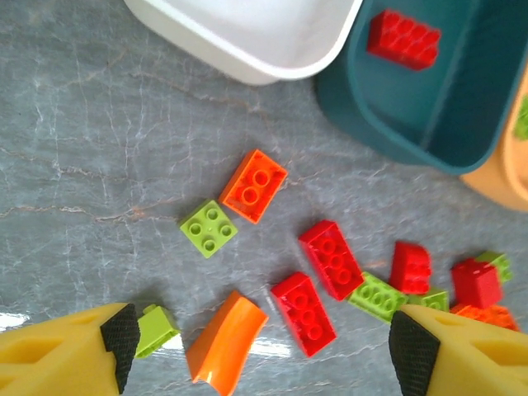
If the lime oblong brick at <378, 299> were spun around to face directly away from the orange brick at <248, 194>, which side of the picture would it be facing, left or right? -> right
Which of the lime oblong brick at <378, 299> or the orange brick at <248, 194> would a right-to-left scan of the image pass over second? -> the orange brick
